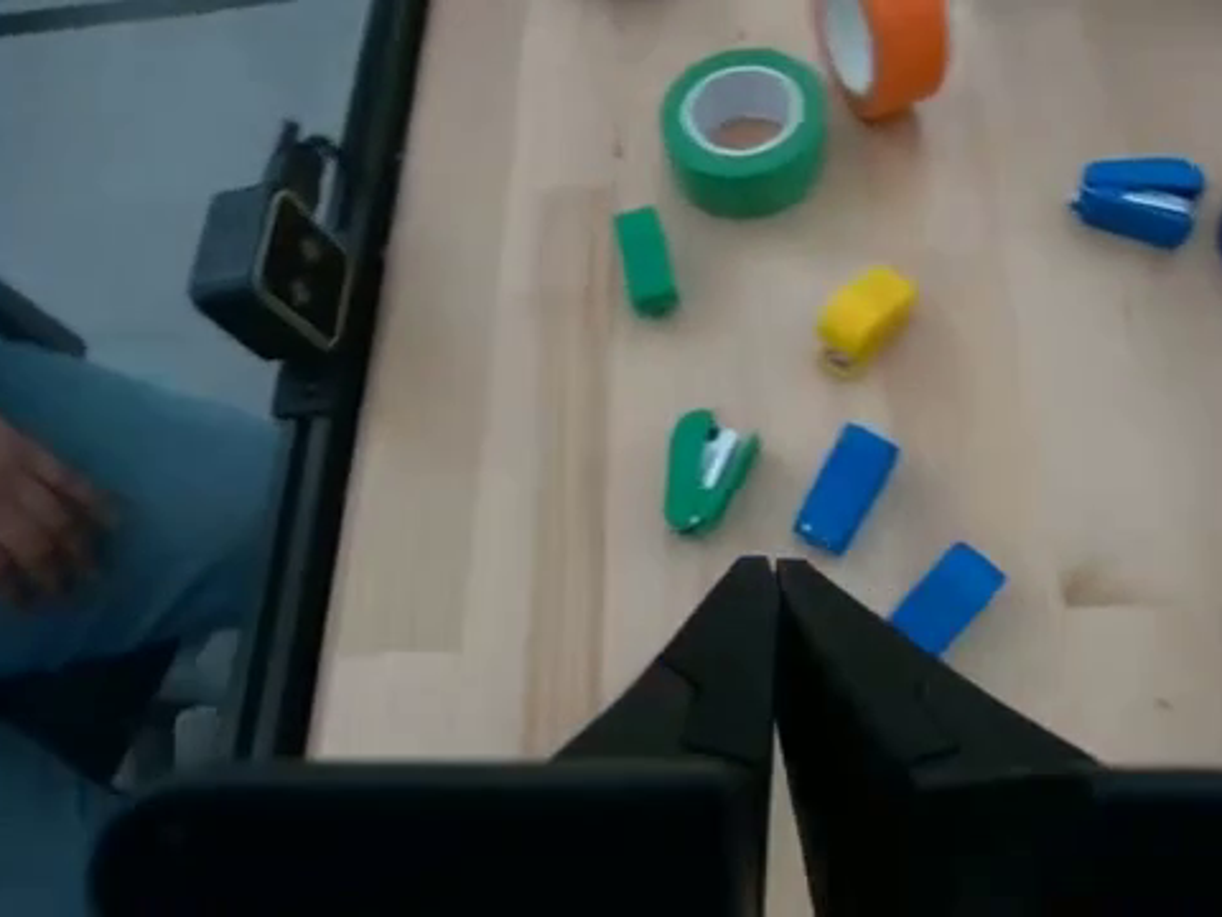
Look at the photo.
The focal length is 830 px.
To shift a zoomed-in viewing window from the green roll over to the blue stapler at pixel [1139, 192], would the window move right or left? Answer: right
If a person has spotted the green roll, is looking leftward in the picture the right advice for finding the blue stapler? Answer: no
